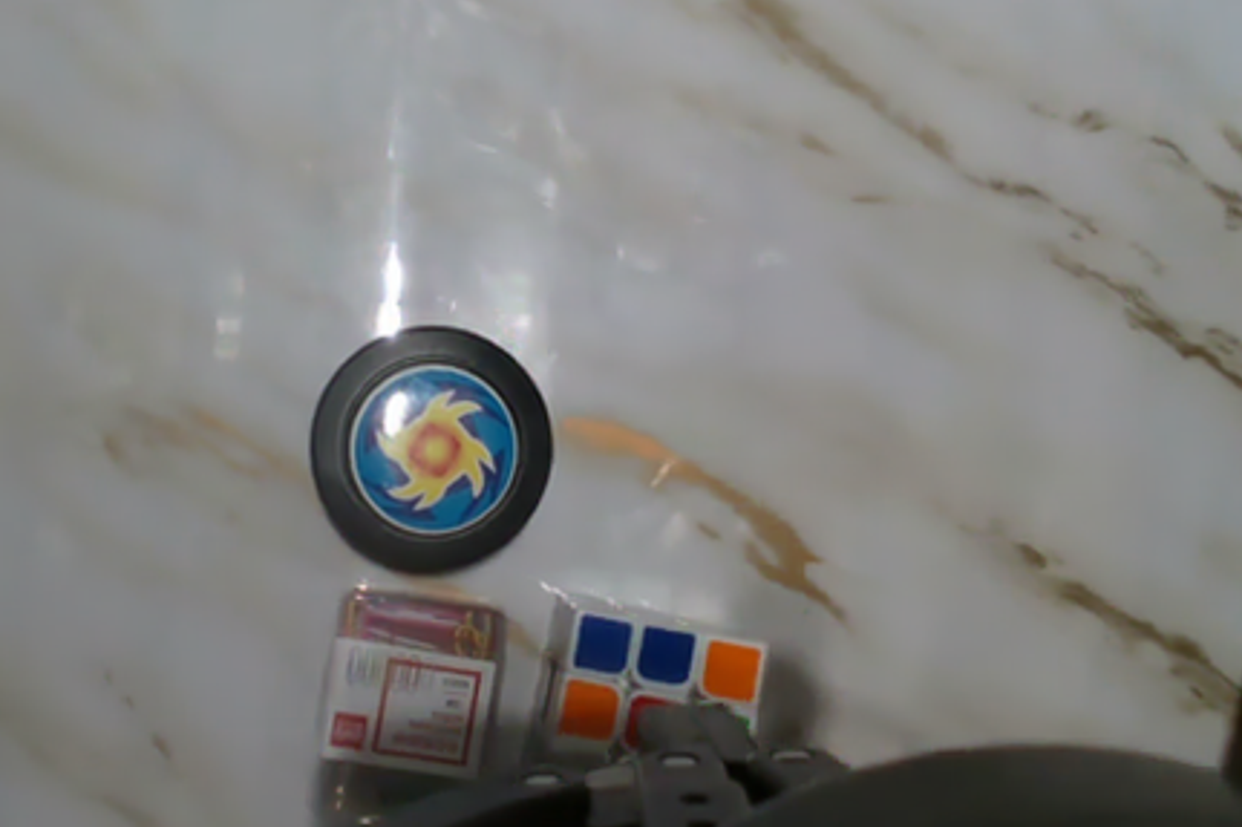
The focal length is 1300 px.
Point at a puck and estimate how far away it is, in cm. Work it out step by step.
Location: (430, 425)
Opposite edges: (432, 327), (432, 571)
Size in pixels = 571 − 327 = 244 px
True size ≈ 7.4 cm
Depth = focal length × true size / size in pixels = 1300 × 7.4 / 244 = 39.4 cm
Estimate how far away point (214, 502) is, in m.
0.412
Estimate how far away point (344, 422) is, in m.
0.387
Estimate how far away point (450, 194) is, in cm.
41.9
